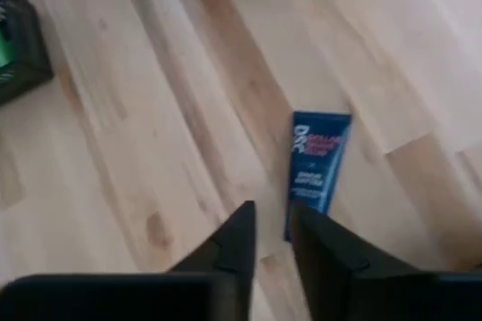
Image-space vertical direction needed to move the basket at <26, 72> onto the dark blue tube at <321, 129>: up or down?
Down

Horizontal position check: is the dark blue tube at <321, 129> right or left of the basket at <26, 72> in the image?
Right

